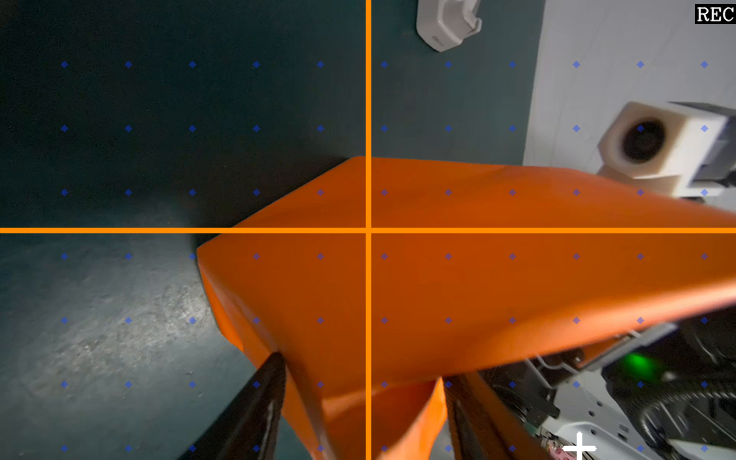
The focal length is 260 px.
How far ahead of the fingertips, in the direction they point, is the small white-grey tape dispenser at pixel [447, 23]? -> Around 222 mm forward.
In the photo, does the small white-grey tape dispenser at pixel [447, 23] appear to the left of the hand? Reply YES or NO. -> NO.
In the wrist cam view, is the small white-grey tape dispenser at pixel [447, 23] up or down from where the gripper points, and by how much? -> Looks like 135 mm up.
